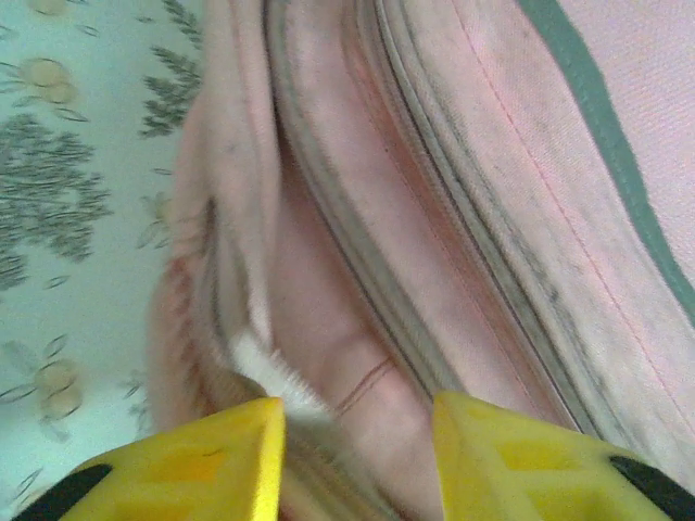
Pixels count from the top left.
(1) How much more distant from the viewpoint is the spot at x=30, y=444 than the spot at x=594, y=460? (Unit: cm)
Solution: 6.0
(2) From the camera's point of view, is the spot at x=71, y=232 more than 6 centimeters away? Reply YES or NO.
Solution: YES
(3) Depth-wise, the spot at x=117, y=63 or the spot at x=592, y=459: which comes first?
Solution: spot at x=592, y=459
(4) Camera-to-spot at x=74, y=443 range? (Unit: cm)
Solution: 12.6
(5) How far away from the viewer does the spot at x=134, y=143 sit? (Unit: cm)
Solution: 14.1
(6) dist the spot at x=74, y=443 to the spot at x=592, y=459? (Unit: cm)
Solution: 13.7
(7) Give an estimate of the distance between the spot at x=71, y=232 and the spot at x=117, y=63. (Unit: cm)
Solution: 6.0
